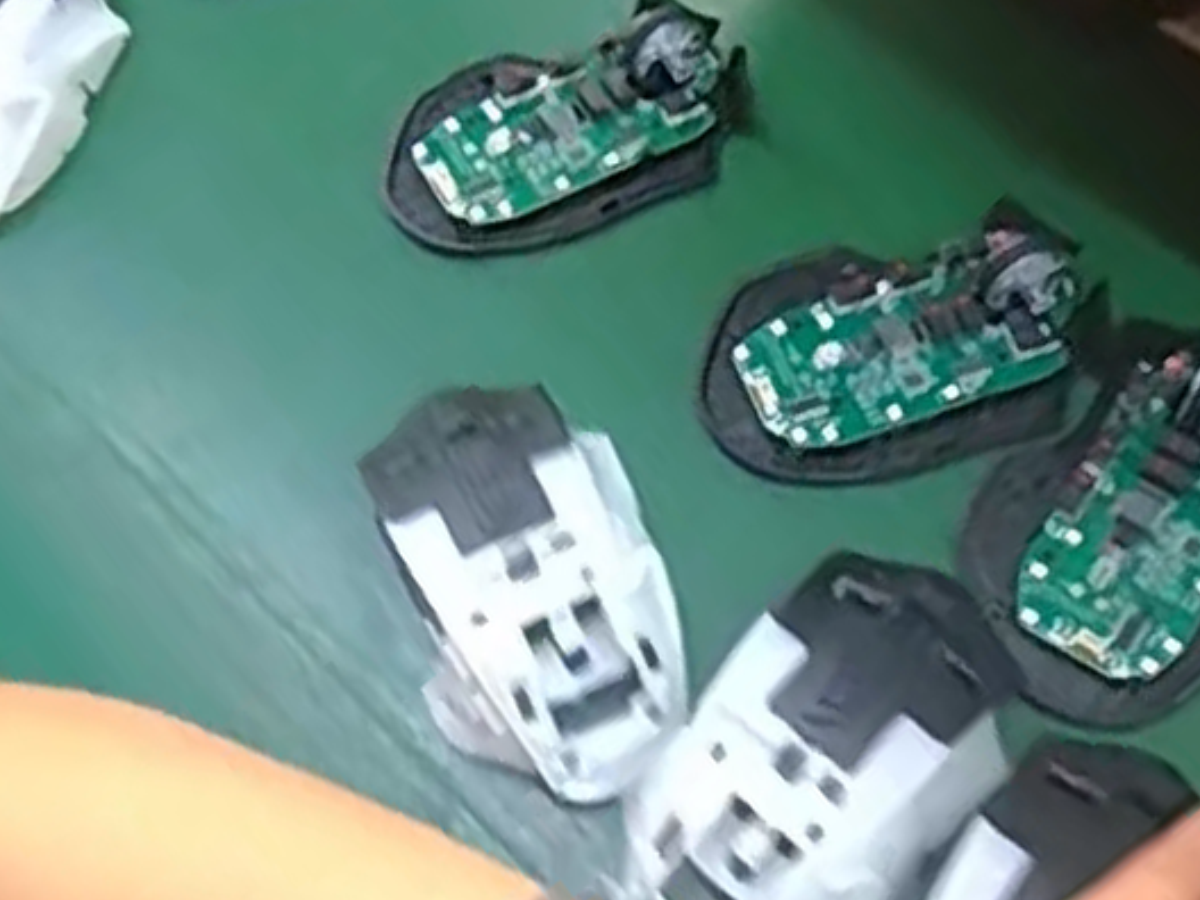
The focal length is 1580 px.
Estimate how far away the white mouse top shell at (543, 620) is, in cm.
40.5
